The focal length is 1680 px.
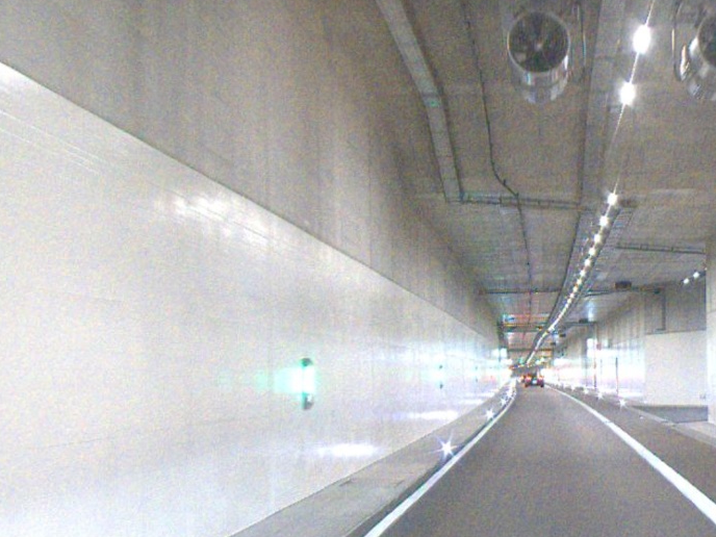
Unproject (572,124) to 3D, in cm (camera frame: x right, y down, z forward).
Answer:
(386, -248, 3019)

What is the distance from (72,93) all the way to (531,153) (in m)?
21.9

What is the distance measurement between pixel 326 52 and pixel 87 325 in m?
12.3

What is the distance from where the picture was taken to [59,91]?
34.3ft

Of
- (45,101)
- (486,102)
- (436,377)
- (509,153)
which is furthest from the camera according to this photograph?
(436,377)

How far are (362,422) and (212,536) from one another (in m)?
11.2

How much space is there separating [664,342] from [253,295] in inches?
2324

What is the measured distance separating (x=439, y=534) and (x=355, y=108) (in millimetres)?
11431

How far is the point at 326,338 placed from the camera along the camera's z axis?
21695 mm

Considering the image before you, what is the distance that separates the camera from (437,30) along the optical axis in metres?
23.4

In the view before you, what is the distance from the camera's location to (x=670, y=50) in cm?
2506

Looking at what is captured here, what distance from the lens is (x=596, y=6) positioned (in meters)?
21.8

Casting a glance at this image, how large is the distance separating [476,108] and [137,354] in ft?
58.9

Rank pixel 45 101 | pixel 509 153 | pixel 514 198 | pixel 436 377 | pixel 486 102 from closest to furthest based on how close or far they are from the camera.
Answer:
1. pixel 45 101
2. pixel 486 102
3. pixel 509 153
4. pixel 514 198
5. pixel 436 377

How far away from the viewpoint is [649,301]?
75501 millimetres

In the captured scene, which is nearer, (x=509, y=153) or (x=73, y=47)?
(x=73, y=47)

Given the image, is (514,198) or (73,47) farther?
(514,198)

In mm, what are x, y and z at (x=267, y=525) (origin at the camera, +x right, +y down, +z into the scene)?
(-865, 2361, 16434)

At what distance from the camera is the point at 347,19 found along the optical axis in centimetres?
2274

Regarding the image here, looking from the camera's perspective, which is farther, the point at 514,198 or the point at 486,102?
the point at 514,198

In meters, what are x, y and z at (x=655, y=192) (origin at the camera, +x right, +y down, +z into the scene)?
(6.26, -1.57, 35.29)

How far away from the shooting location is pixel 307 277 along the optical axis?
66.3 feet

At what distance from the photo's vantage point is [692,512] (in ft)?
56.3
